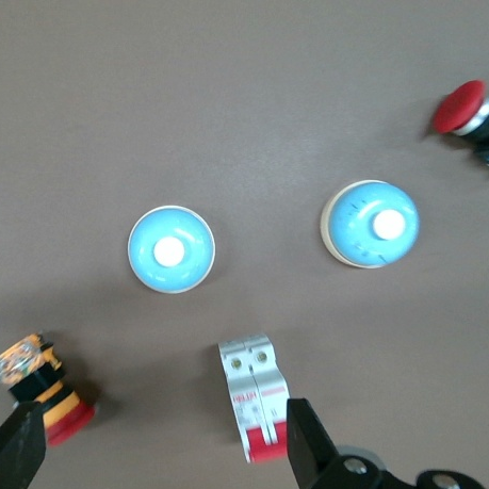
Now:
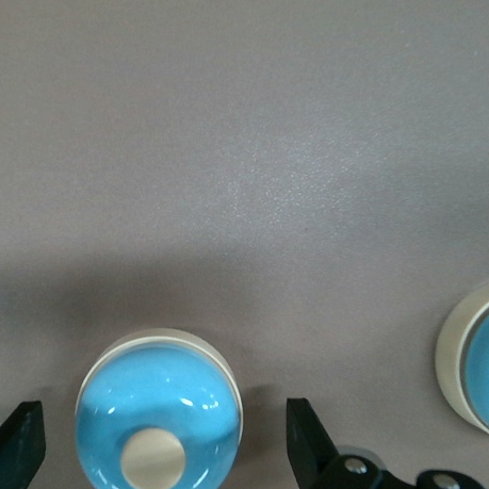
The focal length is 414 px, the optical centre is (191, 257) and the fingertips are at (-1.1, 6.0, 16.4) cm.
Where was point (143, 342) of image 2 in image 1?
[164, 208]
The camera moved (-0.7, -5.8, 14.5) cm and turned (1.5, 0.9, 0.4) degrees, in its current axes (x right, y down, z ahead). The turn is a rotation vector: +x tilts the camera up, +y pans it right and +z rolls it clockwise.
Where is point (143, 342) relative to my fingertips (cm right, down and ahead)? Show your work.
In image 1: (164, 208)
Lens distortion: small
Without the rotation = (164, 208) rotated by (-1.5, -0.9, -0.4) degrees = (157, 219)
Shift in y = 219 - 342 = -123 px
Pixels from centre = 219 - 257 = -38 px
Depth = (focal length × move down - pixels from centre × move ahead) / shift = (414 × (-5.8) - (-38) × 14.5) / (-123) = (-2401.2 - (-551)) / (-123) = -1850.2 / (-123) = 15.0 cm
Right of the camera = (x - centre x) × depth / focal length = (143 - 191) × 15.0 / 414 = -1.7 cm
Down from the camera = (y - centre y) × depth / focal length = (342 - 257) × 15.0 / 414 = 3.1 cm
Offset = (right, down, depth) - fingertips = (-1.7, 3.1, 15.0) - (-1.1, 6.0, 16.4) = (-0.6, -2.9, -1.4) cm
Is that point where the fingertips would close? no
